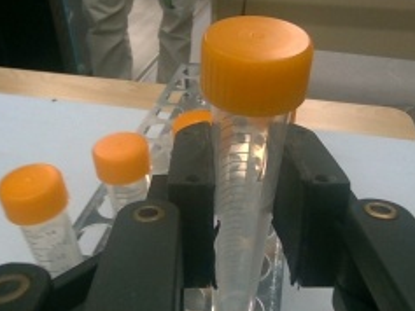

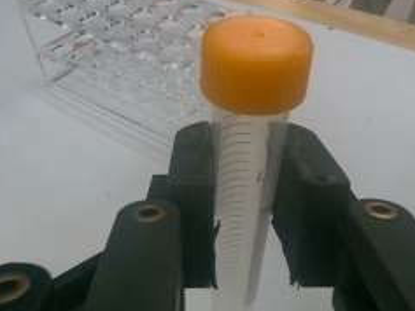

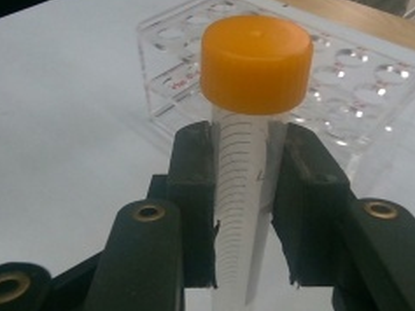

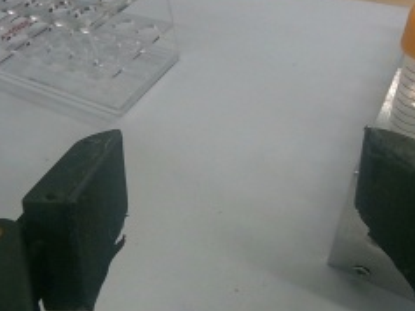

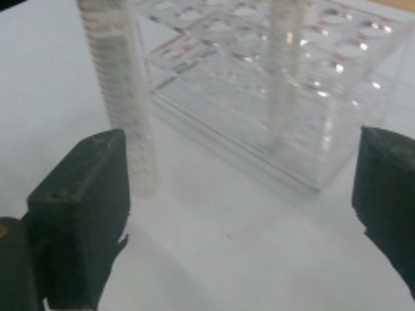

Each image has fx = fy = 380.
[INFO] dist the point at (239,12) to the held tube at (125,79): 12.5 cm
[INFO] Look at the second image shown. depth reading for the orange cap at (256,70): 6.1 cm
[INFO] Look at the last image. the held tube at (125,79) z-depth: 13.7 cm
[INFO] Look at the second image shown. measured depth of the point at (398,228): 6.7 cm
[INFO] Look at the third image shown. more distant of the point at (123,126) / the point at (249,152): The point at (123,126)
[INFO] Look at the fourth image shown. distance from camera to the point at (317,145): 24.4 cm
